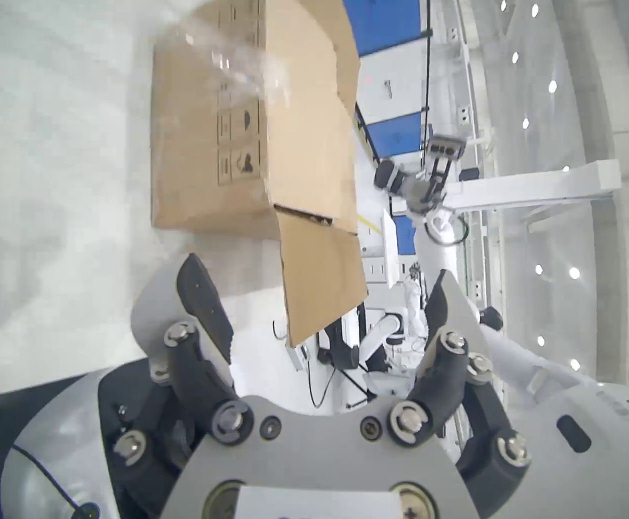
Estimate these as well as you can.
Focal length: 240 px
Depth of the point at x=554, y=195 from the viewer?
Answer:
4838 millimetres
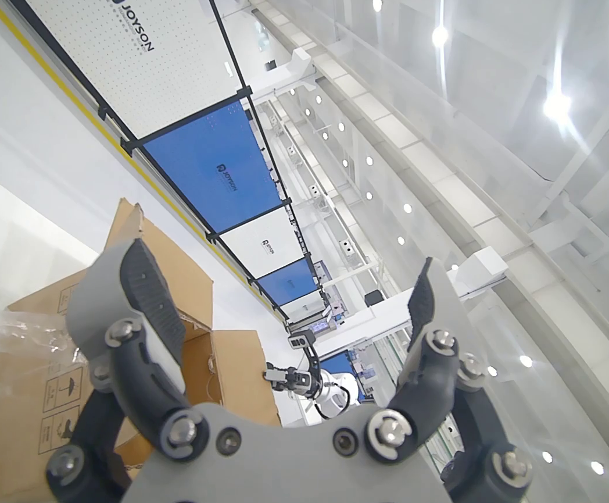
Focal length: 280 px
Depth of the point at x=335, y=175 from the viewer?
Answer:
9870 millimetres
